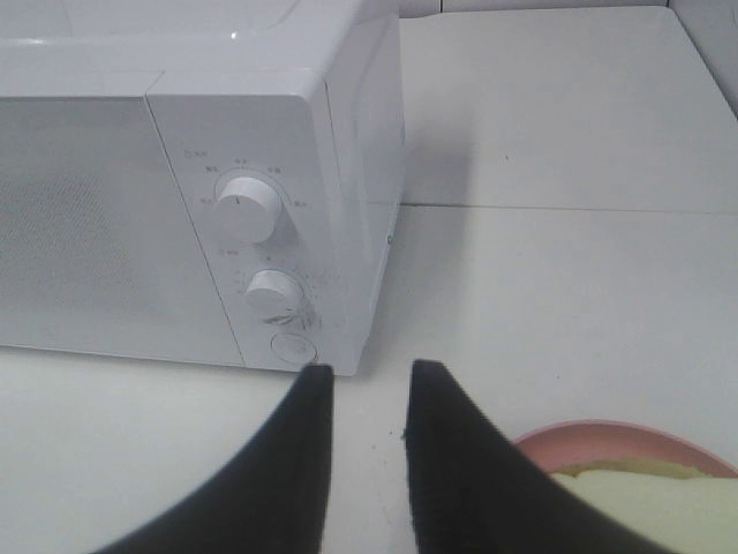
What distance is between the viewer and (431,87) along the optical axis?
849mm

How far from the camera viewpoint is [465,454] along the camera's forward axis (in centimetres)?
8.5

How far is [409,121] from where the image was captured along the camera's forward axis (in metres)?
0.777

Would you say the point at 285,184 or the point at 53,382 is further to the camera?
the point at 53,382

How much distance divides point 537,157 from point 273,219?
44.3cm

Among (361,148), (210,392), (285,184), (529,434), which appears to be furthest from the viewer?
(210,392)

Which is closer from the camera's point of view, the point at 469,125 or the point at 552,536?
the point at 552,536

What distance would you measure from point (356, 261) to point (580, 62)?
2.039ft

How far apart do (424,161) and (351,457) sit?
1.293 ft

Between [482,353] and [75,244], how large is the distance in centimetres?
32.0

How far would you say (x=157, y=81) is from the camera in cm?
32.4

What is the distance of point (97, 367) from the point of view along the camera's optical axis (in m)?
0.502

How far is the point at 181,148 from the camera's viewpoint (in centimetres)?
33.1

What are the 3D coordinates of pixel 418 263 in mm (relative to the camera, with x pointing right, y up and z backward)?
(48, -8, -567)

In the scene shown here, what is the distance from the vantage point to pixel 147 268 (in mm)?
407

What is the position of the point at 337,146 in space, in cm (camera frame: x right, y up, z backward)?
(-2.0, 6.7, -35.5)

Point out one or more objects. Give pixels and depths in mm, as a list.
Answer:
- plate (600,441): 384 mm
- sandwich (646,502): 324 mm

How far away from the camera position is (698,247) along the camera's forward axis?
1.816 ft
